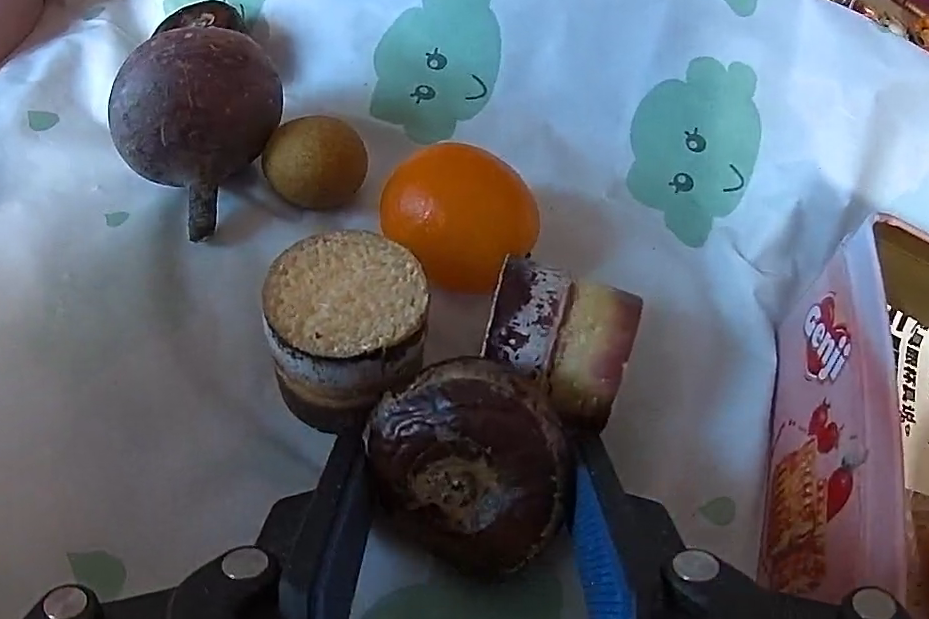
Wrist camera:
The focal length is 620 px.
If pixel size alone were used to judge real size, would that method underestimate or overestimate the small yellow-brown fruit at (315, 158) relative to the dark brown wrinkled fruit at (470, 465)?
underestimate
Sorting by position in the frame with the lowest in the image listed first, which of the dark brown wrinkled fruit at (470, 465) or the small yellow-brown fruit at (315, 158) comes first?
the dark brown wrinkled fruit
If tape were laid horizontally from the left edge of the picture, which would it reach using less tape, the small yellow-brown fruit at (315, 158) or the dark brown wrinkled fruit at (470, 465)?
the small yellow-brown fruit
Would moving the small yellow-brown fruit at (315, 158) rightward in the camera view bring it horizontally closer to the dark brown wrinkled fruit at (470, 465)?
yes
